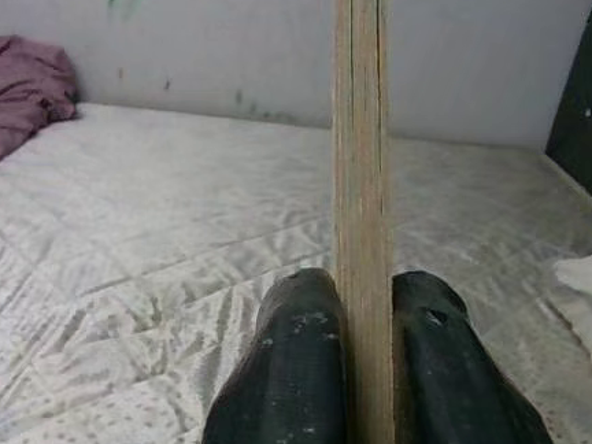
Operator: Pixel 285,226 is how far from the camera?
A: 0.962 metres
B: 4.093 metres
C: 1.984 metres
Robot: A: 0.962 metres
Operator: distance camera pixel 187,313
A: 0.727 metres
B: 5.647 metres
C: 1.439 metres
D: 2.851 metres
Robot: A: 0.727 metres
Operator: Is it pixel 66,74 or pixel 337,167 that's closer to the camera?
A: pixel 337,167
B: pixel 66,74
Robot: A: pixel 337,167
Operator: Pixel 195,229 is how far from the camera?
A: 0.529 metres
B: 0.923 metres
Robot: B: 0.923 metres
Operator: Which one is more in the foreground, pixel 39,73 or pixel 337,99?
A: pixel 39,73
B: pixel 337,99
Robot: B: pixel 337,99
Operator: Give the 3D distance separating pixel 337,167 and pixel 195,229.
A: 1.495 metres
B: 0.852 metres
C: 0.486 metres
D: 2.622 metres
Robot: B: 0.852 metres
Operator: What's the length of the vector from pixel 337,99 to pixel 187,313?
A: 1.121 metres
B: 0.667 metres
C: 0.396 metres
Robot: B: 0.667 metres
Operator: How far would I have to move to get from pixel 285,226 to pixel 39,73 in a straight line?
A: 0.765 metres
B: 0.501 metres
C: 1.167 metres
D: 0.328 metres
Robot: A: 0.765 metres
